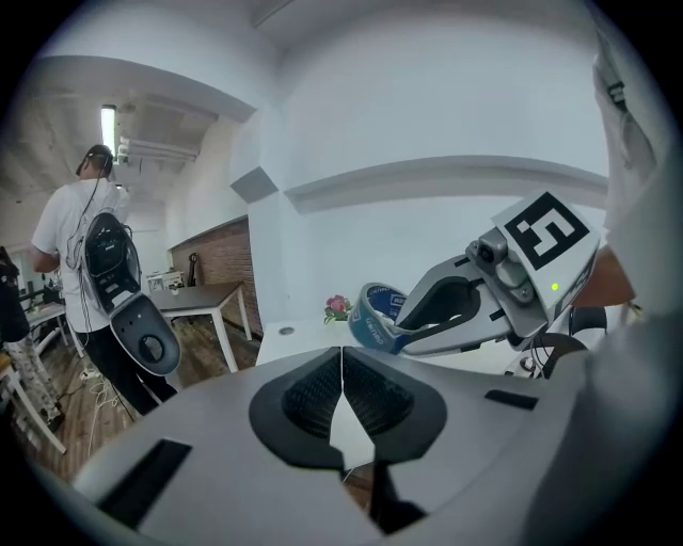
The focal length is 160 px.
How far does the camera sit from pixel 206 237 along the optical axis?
206.5 cm

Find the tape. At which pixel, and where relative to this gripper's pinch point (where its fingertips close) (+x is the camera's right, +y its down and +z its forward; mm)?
(374, 317), offset (25, -6, 48)

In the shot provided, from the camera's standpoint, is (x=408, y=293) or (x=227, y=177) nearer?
(x=408, y=293)

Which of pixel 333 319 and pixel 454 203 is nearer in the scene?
pixel 333 319

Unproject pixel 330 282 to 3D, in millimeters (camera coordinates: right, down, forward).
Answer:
(-76, 81, 1143)

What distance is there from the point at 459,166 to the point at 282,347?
1.16 metres

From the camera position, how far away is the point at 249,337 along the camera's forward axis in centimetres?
174.7

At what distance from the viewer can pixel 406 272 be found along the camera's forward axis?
0.90 m

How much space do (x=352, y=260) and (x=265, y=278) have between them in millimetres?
697

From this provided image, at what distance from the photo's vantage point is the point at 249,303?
175.8 cm

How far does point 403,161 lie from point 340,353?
87.5cm

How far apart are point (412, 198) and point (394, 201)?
103 millimetres

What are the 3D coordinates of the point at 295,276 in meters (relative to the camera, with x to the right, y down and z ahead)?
(-0.331, 0.044, 1.138)

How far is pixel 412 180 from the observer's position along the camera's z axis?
0.79 metres

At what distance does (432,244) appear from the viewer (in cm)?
81.3

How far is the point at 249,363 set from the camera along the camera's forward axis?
1.36 m

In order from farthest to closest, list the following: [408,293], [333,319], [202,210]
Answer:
[202,210] > [408,293] > [333,319]

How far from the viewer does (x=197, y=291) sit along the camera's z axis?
1.27 metres

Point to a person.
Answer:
(75, 246)
